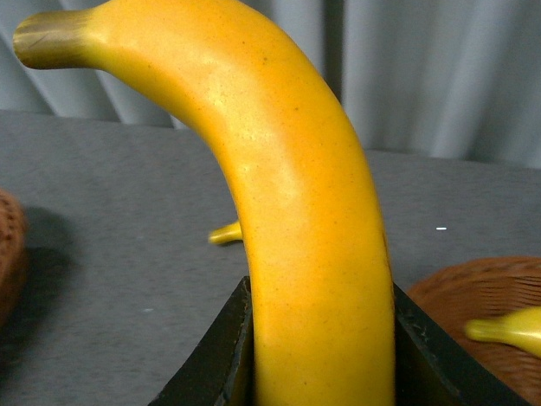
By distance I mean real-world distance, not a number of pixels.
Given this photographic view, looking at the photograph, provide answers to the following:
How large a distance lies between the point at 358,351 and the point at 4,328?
0.393 metres

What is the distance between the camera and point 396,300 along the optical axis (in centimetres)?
8.1

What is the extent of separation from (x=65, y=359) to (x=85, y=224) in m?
0.162

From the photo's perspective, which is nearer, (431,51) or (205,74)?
(205,74)

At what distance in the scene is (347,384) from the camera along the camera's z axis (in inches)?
2.55

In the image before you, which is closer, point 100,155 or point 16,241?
point 16,241

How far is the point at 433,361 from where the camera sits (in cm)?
6.3

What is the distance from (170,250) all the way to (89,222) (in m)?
0.122

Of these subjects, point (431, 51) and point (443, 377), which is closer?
point (443, 377)

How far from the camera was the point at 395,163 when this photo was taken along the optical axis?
41.0 centimetres

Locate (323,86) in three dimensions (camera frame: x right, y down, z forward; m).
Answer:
(0.012, -0.027, 0.079)

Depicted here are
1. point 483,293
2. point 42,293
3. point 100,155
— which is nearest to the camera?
point 483,293

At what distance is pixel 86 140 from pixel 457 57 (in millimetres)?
513

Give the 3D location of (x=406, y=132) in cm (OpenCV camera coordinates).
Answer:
(17.6, -9.1, 44.5)

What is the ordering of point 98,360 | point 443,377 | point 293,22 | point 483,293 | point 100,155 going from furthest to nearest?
point 100,155, point 293,22, point 98,360, point 483,293, point 443,377

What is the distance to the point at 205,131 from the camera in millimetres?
80

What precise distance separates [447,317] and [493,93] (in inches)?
10.06

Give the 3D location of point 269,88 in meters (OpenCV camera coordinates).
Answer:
(0.000, -0.024, 0.073)

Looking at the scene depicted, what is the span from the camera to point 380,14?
0.336 meters

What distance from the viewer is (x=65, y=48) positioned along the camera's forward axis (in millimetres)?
91

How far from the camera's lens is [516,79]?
13.70 inches

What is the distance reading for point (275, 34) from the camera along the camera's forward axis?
0.259 ft

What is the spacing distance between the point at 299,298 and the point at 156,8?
2.86 inches
